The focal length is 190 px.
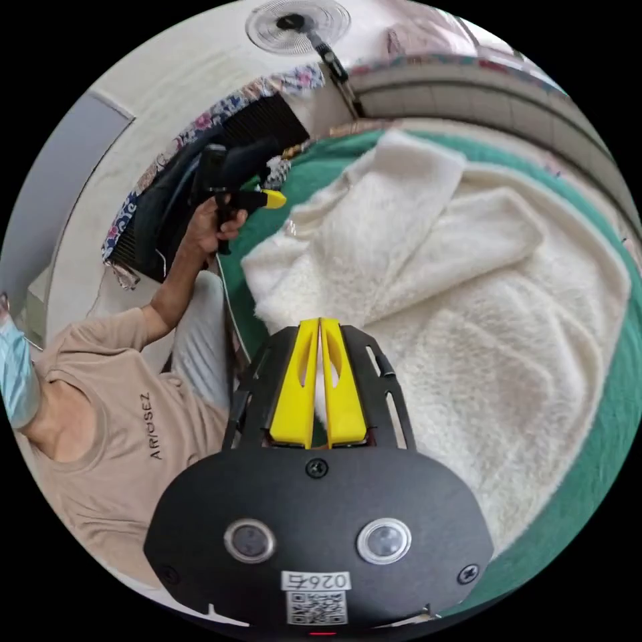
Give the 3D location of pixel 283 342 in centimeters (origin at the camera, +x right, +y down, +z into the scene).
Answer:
(-2.2, 0.9, 10.0)

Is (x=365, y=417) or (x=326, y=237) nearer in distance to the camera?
(x=365, y=417)

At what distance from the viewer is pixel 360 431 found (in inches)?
2.39

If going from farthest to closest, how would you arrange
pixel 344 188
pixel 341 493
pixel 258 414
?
pixel 344 188, pixel 258 414, pixel 341 493

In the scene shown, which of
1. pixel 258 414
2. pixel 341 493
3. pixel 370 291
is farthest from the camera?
pixel 370 291

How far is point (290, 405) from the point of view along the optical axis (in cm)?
7.0

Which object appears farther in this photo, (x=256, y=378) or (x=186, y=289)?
(x=186, y=289)

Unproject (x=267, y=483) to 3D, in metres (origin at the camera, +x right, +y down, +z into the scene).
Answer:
(-0.016, 0.044, 0.040)

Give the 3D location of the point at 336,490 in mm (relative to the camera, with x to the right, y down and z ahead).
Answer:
(3, 44, 39)

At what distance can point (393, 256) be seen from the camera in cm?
22.2

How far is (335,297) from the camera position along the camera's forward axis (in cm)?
25.4

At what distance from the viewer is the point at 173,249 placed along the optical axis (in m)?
0.569

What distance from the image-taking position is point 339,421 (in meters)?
0.064

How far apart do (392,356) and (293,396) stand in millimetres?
156

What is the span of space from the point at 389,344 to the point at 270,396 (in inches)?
6.61

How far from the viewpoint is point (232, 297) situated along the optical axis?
425mm

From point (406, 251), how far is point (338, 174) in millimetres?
389

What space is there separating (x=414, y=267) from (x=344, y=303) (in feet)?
0.327

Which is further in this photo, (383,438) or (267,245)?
(267,245)

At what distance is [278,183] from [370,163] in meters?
0.396

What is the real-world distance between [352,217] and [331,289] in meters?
0.121

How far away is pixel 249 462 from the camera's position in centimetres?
4.5

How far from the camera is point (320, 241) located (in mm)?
287
